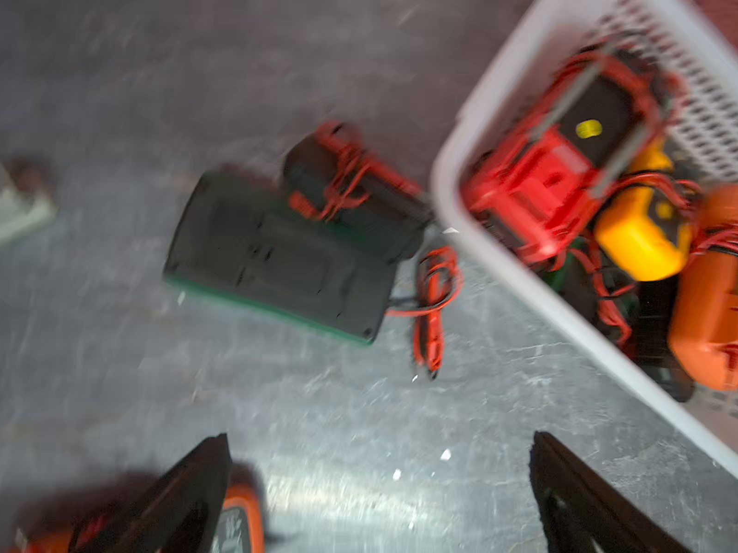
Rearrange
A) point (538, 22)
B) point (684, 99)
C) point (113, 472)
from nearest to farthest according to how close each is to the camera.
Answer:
point (538, 22) → point (113, 472) → point (684, 99)

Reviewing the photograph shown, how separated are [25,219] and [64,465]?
172mm

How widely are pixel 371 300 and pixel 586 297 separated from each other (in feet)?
0.634

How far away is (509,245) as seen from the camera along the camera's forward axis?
249mm

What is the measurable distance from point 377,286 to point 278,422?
136 mm

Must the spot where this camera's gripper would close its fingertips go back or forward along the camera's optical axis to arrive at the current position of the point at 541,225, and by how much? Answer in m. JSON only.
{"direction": "forward", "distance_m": 0.121}

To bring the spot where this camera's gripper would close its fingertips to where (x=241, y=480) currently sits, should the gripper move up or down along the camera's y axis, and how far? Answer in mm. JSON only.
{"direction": "down", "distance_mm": 105}

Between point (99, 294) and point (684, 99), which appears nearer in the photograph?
point (99, 294)

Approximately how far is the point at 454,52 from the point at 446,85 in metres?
0.036

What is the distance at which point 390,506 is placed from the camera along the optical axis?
0.275m

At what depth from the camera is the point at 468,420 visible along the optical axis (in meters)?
0.293

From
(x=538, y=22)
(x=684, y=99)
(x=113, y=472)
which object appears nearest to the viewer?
(x=538, y=22)

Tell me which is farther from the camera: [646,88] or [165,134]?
[165,134]

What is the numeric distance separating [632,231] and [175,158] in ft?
1.228

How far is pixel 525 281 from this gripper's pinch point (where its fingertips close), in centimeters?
14.7

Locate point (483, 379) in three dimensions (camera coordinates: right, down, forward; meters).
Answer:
(0.111, 0.093, 0.298)

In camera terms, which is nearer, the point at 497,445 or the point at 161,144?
the point at 161,144

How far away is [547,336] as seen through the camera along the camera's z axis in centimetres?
31.4

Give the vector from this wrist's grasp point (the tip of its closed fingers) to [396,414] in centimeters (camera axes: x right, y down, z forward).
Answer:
(2.3, 6.7, 18.6)

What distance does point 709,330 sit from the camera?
239 millimetres

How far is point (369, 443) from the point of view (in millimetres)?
275

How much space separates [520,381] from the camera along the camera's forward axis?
0.305 meters

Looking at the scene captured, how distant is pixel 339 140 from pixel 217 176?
9.8 cm

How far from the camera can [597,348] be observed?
201 mm

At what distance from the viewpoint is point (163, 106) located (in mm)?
265

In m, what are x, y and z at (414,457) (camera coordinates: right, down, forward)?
(0.041, 0.154, 0.281)

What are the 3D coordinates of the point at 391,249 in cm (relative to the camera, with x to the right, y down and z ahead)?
(1.8, -2.0, 24.3)
